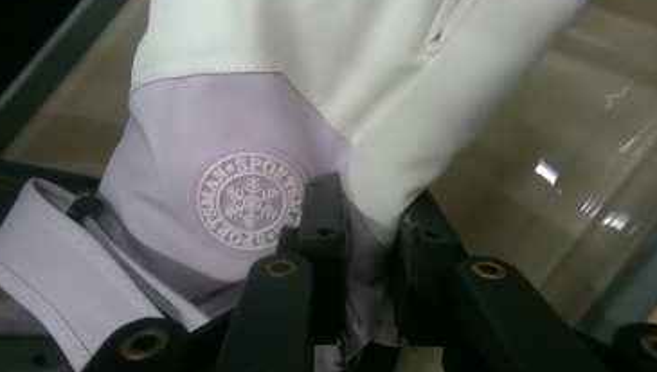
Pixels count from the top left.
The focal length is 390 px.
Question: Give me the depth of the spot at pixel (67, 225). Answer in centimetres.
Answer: 9.1 centimetres.

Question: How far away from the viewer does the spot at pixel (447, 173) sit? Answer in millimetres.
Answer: 168 millimetres.

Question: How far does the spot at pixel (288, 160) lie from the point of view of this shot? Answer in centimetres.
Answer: 8.9 centimetres.

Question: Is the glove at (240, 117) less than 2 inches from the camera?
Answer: No.

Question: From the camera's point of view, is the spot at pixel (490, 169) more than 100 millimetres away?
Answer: Yes.

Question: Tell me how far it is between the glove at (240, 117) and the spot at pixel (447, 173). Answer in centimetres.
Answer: 10.8 centimetres.

